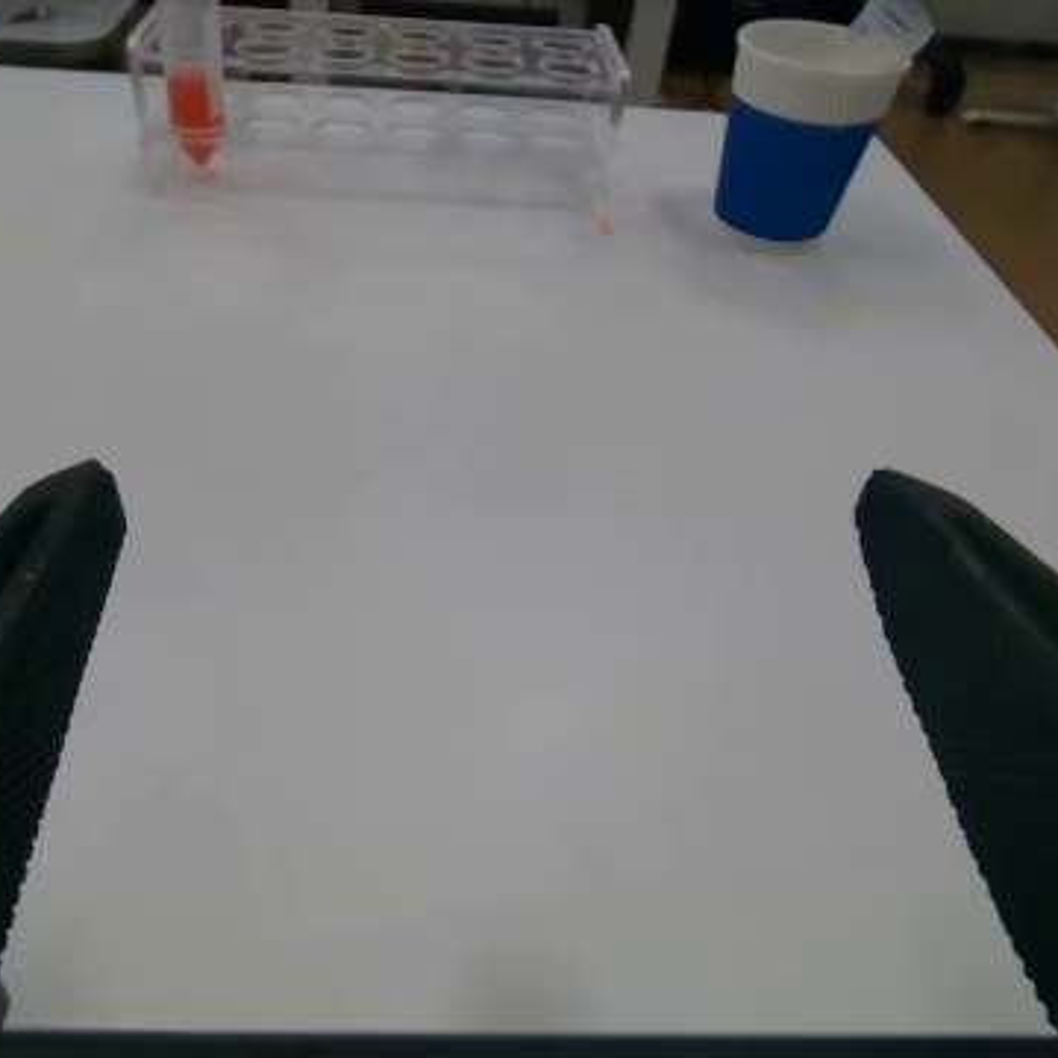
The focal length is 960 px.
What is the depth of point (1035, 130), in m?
2.716
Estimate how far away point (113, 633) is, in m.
0.290
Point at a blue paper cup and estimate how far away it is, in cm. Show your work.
Location: (821, 72)
Edges: (729, 123), (869, 143)
Apparent span = √((869 - 729)² + (143 - 123)²) = 141 px
Actual span ≈ 6.5 cm
Depth = focal length × actual span / apparent span = 960 × 6.5 / 141 = 44.3 cm
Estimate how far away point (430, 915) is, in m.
0.234
